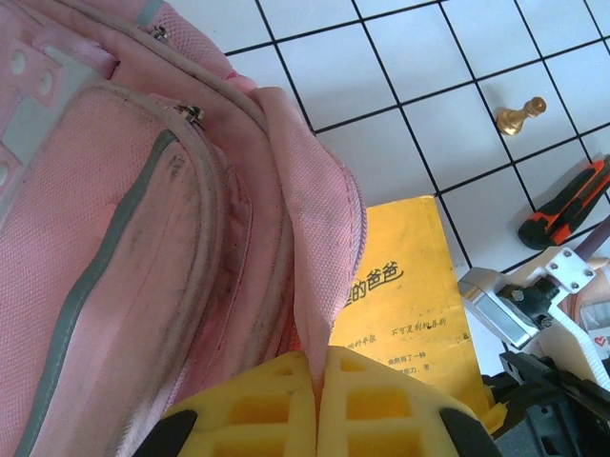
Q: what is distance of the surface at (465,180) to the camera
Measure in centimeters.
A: About 39.1 centimeters.
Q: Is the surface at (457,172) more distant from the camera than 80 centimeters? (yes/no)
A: No.
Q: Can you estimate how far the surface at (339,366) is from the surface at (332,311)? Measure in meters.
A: Best guess: 0.012 meters.
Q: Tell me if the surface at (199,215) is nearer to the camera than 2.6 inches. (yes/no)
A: No.
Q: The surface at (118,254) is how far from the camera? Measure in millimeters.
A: Around 116 millimeters.
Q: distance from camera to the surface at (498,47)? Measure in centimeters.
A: The surface at (498,47) sits about 42.6 centimeters away.
